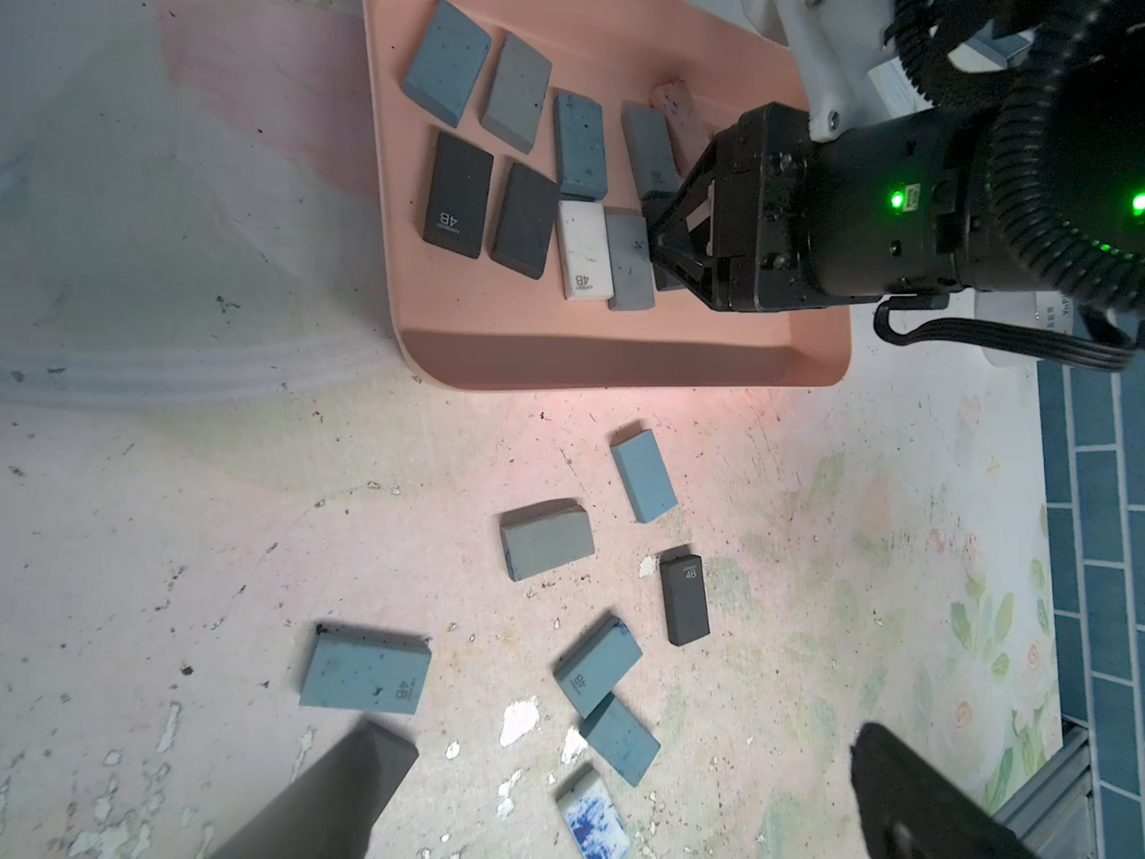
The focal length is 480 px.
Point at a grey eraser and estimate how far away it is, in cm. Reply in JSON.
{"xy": [509, 120], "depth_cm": 23.1}
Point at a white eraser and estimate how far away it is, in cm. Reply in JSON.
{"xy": [581, 216], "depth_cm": 24.7}
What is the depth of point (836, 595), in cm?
36.2
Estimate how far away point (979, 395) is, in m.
0.48
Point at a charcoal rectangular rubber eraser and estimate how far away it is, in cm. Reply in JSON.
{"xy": [456, 207], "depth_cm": 21.6}
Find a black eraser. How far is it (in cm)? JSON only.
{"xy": [533, 195], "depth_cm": 23.6}
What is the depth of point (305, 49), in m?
0.20
